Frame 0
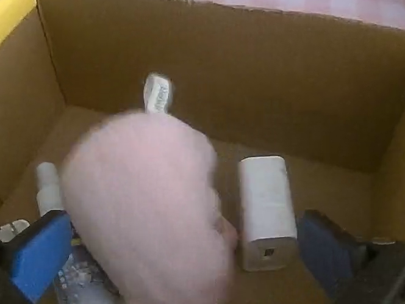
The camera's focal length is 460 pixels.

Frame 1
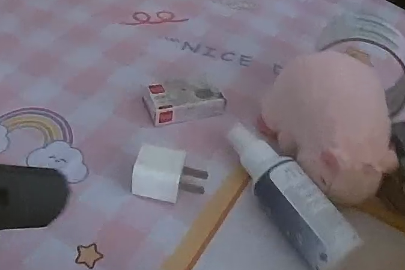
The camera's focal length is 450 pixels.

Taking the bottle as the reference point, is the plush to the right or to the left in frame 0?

right

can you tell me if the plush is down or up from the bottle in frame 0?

up

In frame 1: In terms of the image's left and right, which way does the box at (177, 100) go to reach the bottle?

right

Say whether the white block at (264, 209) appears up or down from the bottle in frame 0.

up

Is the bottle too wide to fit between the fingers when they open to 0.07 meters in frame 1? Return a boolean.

False

